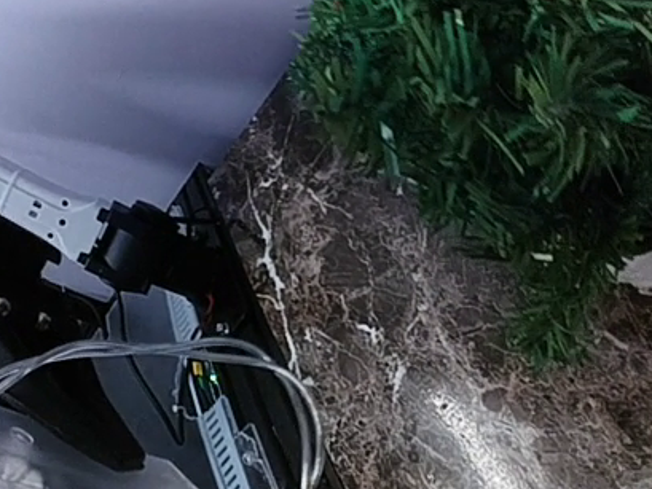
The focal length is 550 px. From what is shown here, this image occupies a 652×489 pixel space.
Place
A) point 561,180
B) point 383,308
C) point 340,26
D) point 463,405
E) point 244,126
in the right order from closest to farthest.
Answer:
1. point 561,180
2. point 340,26
3. point 463,405
4. point 383,308
5. point 244,126

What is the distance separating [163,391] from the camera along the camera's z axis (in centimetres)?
59.6

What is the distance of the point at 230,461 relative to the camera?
18.25 inches

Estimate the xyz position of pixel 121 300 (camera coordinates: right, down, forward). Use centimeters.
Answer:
(-30.6, 8.5, 77.8)

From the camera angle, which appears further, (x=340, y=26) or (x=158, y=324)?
(x=158, y=324)

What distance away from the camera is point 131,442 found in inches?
5.63

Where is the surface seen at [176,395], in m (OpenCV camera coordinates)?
(-0.164, 0.167, 0.571)

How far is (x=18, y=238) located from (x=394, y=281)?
28.7 centimetres

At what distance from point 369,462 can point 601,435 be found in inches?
6.50

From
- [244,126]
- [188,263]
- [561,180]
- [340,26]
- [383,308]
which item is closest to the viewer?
[561,180]

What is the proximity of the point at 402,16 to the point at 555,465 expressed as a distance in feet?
0.833

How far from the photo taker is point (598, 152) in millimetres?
115

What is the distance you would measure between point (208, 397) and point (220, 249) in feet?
0.546

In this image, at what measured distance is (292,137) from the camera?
0.593m

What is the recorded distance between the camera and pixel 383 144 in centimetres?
14.7

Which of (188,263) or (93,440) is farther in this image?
(188,263)

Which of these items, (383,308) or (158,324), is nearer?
(383,308)

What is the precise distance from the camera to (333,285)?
458mm

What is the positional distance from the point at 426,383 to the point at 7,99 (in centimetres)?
59.2

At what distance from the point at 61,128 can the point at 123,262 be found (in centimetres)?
27.2

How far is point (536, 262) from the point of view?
0.503 ft

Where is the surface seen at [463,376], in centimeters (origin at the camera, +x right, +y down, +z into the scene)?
(8.8, 8.4, 33.5)

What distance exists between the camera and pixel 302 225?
0.521 meters
